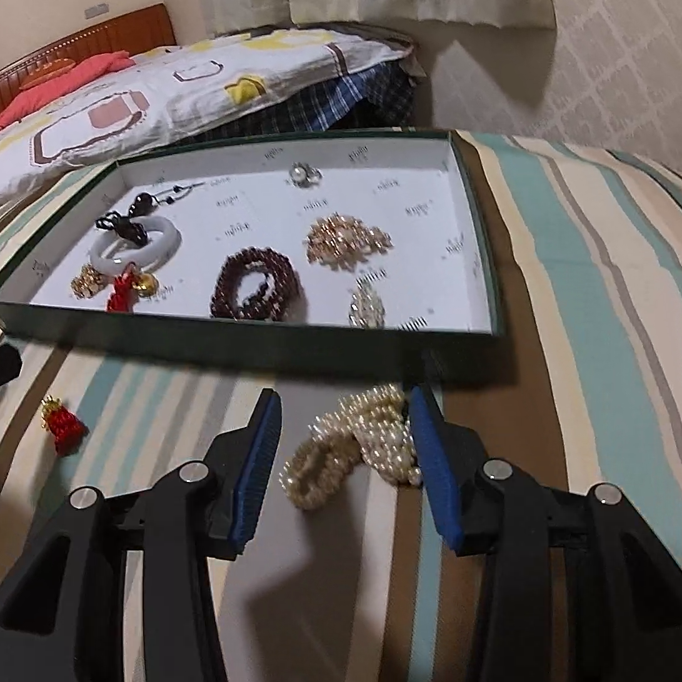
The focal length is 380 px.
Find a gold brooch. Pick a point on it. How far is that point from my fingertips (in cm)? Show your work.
Where the fingertips would meet: at (345, 410), depth ≈ 12.9 cm
Gold brooch: at (349, 242), depth ≈ 22.0 cm
Forward = object depth − fingertip depth = 22.0 − 12.9 = 9.1 cm
Right of the fingertips ≈ 0.3 cm
Down from the fingertips ≈ -7.3 cm
Distance = √(forward² + right² + down²) = √(9.1² + 0.3² + (-7.3)²) = 11.7 cm
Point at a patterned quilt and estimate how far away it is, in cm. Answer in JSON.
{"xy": [136, 114], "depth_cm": 61.0}
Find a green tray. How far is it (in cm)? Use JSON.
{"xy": [255, 336], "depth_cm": 15.0}
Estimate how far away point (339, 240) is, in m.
0.222
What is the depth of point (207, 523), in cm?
6.6
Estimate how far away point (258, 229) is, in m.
0.257
